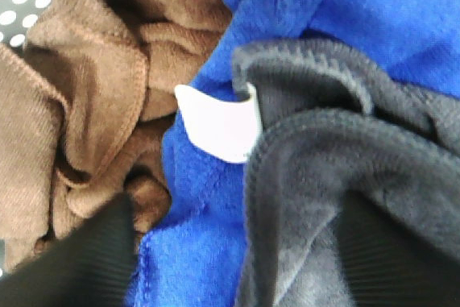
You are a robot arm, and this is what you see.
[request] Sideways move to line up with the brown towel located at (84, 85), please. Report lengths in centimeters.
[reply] 6.0 centimeters to the left.
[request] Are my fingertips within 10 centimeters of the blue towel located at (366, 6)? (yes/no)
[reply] Yes.
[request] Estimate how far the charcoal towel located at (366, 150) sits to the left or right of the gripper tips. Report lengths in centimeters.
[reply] 3.8 centimeters to the right.
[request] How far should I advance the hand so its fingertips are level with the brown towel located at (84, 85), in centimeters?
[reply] Approx. 5.6 centimeters.
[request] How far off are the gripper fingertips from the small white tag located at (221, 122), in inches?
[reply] Approx. 1.2 inches.
